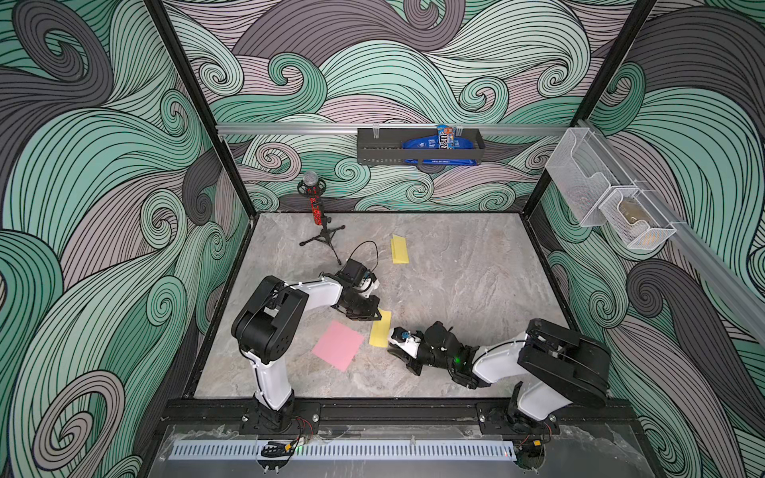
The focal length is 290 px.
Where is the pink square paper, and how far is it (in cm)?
(340, 342), 88.5 cm
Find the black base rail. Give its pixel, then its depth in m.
(333, 410), 0.774 m
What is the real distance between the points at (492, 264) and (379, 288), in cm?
43.0
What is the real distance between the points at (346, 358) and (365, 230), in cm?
50.4
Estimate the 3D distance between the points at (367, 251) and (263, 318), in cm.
61.7
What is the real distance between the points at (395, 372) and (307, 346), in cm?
27.5
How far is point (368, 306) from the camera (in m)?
0.845
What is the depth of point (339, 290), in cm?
69.1
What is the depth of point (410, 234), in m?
1.164
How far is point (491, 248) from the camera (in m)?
1.111
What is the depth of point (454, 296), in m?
0.978
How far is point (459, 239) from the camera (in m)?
1.145
